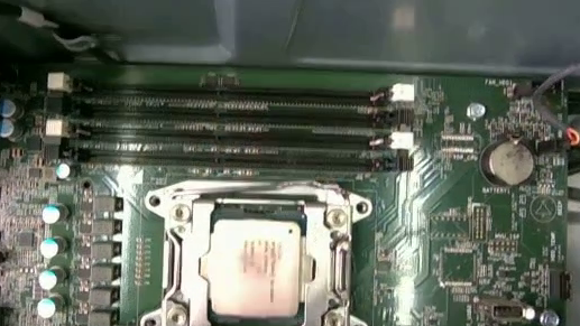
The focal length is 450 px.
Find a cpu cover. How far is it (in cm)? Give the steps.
Location: (338, 264)
Opposite edges: (163, 262), (350, 265)
Apparent span = √((350 - 163)² + (265 - 262)²) = 187 px
Real span ≈ 8.3 cm
Depth = focal length · real span / apparent span = 450 · 8.3 / 187 = 20.0 cm
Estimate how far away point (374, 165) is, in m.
0.200
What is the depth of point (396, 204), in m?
0.203
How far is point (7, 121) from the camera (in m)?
0.195
